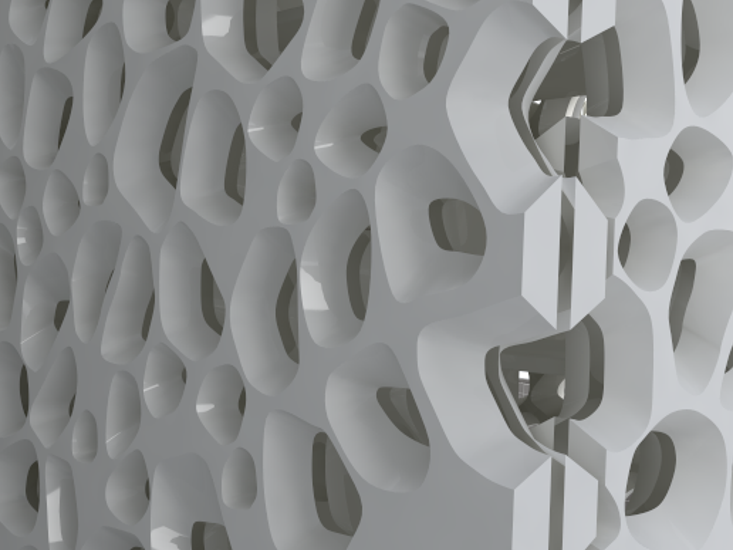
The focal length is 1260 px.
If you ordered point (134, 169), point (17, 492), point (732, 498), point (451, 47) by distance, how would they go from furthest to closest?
point (17, 492) > point (134, 169) > point (732, 498) > point (451, 47)

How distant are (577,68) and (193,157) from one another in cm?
82

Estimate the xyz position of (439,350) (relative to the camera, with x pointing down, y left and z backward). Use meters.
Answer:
(0.08, -0.07, -1.28)

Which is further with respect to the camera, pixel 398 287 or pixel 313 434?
pixel 313 434

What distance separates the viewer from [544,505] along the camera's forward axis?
1.20 metres

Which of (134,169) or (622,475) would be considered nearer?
(622,475)

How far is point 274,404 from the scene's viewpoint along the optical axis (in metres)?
1.47

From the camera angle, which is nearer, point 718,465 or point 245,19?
point 718,465

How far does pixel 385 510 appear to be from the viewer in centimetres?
131

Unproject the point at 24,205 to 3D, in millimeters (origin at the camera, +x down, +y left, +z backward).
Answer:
(-111, 544, -2013)

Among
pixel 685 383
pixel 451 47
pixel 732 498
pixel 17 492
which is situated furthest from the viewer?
pixel 17 492

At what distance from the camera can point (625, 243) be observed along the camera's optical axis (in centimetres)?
143

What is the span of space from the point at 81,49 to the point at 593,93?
0.84 metres

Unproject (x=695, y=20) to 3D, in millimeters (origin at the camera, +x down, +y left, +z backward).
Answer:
(-302, -390, -1487)

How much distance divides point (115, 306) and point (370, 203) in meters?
0.58

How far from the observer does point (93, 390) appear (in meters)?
1.81

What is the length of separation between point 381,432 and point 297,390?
12 cm

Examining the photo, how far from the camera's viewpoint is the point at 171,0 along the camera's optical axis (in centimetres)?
192

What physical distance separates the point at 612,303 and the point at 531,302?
15cm

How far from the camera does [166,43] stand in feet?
5.79

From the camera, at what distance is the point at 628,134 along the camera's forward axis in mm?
1282

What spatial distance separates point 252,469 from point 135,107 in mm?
548

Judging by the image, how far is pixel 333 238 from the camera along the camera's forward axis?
1.44 metres
